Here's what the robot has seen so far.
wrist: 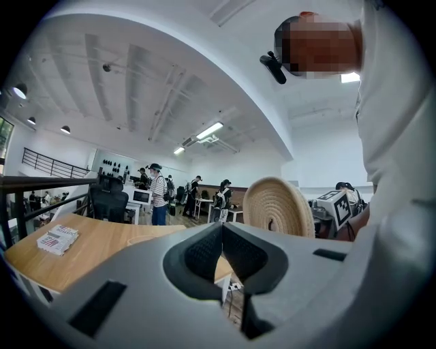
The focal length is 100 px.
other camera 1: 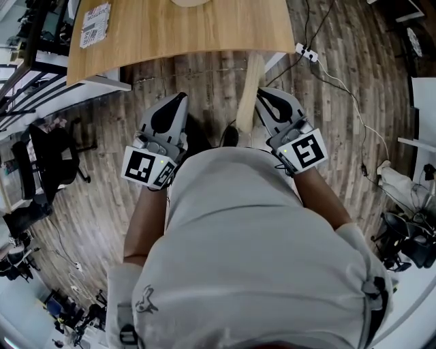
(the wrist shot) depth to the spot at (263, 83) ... 4 ft
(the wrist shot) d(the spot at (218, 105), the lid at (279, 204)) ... 10 ft
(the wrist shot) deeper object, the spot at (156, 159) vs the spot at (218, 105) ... the spot at (156, 159)
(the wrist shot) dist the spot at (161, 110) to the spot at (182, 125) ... 4 ft
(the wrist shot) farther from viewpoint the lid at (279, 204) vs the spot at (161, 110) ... the spot at (161, 110)
